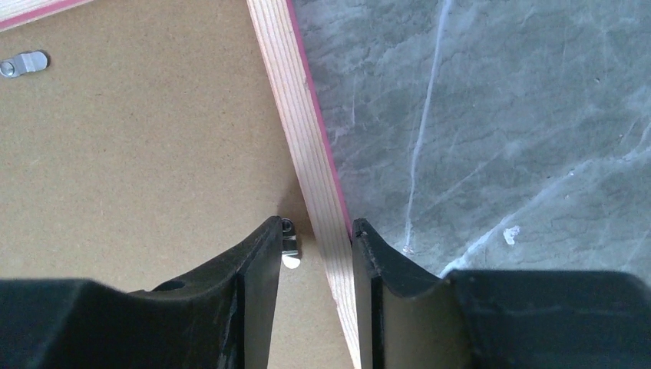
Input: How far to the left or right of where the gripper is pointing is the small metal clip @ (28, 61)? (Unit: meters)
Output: left: 0.132 meters
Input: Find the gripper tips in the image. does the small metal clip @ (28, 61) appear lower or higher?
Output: higher
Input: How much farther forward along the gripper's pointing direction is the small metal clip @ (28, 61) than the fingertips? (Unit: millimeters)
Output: around 55 millimeters
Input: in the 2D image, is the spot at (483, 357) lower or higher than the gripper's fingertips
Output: lower
